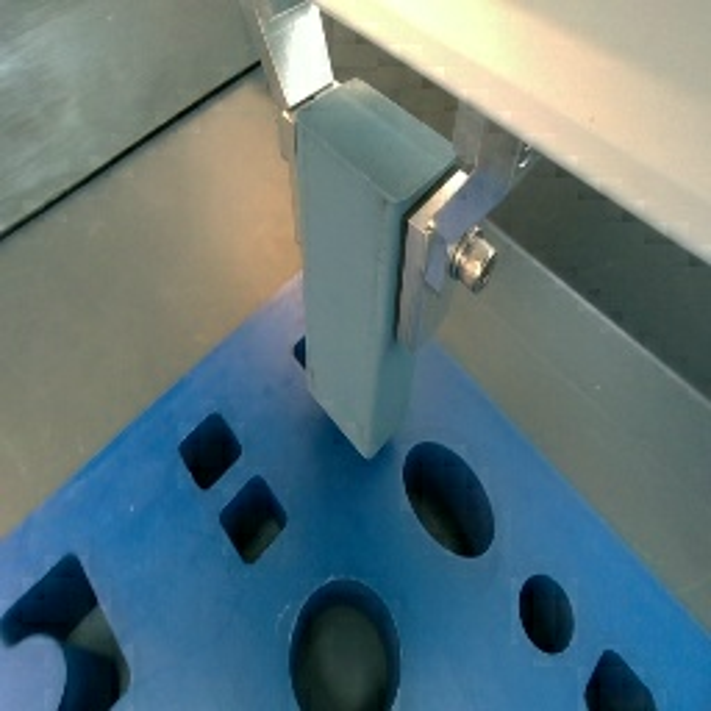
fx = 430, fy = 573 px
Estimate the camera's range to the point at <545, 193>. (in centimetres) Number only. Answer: 30.2
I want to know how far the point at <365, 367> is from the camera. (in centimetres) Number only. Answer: 14.8
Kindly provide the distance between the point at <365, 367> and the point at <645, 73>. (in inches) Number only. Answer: 3.9
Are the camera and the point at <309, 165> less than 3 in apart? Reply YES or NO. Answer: NO
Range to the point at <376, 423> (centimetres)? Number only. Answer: 16.4
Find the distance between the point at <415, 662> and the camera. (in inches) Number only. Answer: 6.6
